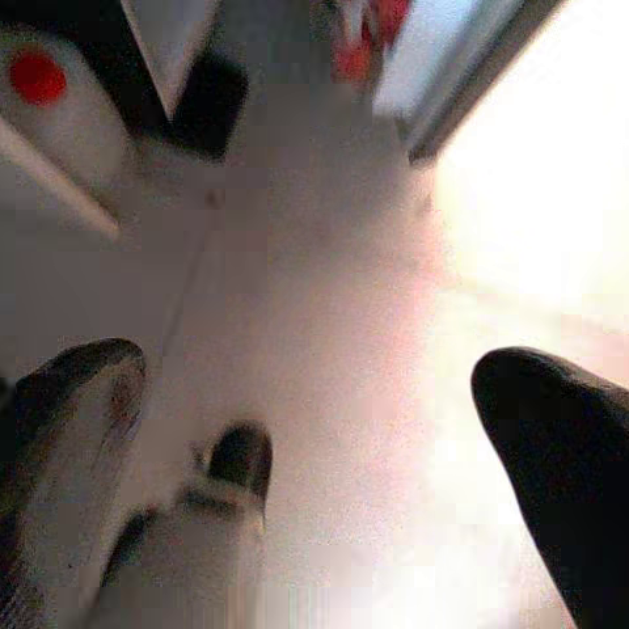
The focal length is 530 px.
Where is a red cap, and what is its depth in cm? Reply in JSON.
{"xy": [46, 87], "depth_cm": 42.3}
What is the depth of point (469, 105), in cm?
41.6
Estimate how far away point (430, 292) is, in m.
0.62
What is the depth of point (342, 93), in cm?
64.2
